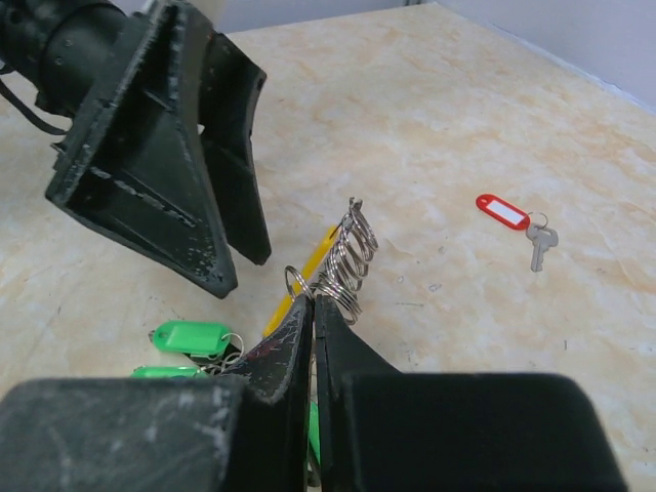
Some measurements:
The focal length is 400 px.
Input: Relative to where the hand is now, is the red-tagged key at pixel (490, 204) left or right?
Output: right
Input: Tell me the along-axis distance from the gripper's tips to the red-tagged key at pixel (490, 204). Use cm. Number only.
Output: 17.3
